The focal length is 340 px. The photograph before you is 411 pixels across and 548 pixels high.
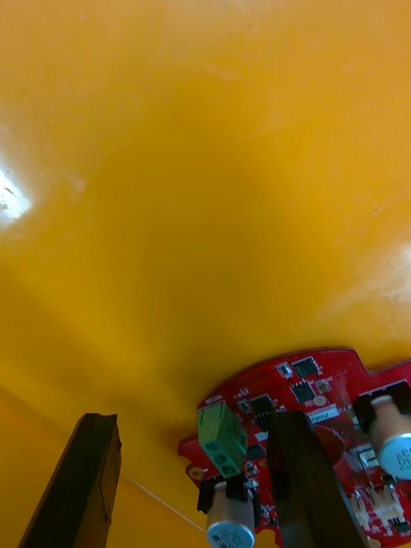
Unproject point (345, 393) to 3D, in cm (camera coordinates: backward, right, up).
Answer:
(-10.1, 4.5, -3.8)

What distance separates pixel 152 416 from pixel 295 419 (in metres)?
0.049

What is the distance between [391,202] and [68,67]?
0.248 ft

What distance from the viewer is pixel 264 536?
0.494 feet

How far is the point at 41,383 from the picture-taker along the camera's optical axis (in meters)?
0.111

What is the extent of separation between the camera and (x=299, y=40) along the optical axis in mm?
63

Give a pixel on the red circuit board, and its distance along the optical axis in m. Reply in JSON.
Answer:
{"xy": [308, 381], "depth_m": 0.100}

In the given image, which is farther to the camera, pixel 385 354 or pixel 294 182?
pixel 385 354

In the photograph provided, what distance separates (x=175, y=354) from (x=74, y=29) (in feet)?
0.274

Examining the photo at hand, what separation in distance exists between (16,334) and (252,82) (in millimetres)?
94

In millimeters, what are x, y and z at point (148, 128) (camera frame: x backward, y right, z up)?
(-72, -10, 29)

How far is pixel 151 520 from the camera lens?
13.8cm

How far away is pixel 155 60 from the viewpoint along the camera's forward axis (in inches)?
2.59

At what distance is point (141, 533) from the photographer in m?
0.132

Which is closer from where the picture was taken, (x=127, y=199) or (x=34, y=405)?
(x=127, y=199)

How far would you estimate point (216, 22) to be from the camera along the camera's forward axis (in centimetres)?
6.2

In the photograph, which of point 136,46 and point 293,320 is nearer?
point 136,46

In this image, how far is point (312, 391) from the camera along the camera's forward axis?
101 mm
